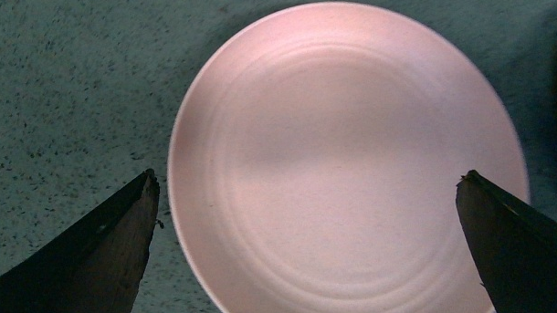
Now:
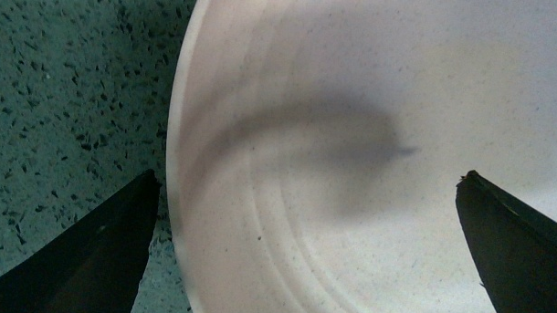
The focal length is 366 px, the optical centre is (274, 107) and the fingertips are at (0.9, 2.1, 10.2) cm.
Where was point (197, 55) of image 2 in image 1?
[187, 110]
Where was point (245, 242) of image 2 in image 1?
[203, 206]
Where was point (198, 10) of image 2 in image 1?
[190, 88]
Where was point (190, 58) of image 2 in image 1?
[184, 112]
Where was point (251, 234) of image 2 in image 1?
[206, 203]
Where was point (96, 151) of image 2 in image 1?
[138, 161]
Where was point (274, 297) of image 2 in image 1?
[217, 239]
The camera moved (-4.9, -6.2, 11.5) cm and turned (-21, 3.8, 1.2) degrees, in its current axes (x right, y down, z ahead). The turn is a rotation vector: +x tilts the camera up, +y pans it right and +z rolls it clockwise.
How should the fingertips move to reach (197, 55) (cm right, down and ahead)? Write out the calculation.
Same point in image 1: (187, 110)
Lens distortion: small
Without the rotation = (187, 110) rotated by (21, -3.8, -1.2) degrees = (152, -29)
Disparity in y = -29 − 55 = -84 px
Pixels from centre = -29 − 107 = -136 px
Depth = (focal length × move down − pixels from centre × move ahead) ÷ disparity = (366 × (-6.2) − (-136) × 11.5) ÷ (-84) = (-2269.2 − (-1564)) ÷ (-84) = -705.2 ÷ (-84) = 8.4 cm
Right of the camera = (x − centre x) × depth ÷ focal length = (197 − 274) × 8.4 ÷ 366 = -1.8 cm
Down from the camera = (y − centre y) × depth ÷ focal length = (55 − 107) × 8.4 ÷ 366 = -1.2 cm
From the fingertips = (right, down, depth) − fingertips = (-1.8, -1.2, 8.4) − (0.9, 2.1, 10.2) = (-2.7, -3.3, -1.8) cm
Between the fingers? no
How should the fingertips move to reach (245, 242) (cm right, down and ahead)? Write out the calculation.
Same point in image 1: (203, 206)
Lens distortion: small
Without the rotation = (203, 206) rotated by (21, -3.8, -1.2) degrees = (180, 71)
Disparity in y = 71 − 242 = -171 px
Pixels from centre = 71 − 107 = -36 px
Depth = (focal length × move down − pixels from centre × move ahead) ÷ disparity = (366 × (-6.2) − (-36) × 11.5) ÷ (-171) = (-2269.2 − (-414)) ÷ (-171) = -1855.2 ÷ (-171) = 10.8 cm
Right of the camera = (x − centre x) × depth ÷ focal length = (245 − 274) × 10.8 ÷ 366 = -0.9 cm
Down from the camera = (y − centre y) × depth ÷ focal length = (242 − 107) × 10.8 ÷ 366 = 4.0 cm
From the fingertips = (right, down, depth) − fingertips = (-0.9, 4.0, 10.8) − (0.9, 2.1, 10.2) = (-1.8, 1.9, 0.6) cm
Between the fingers? no
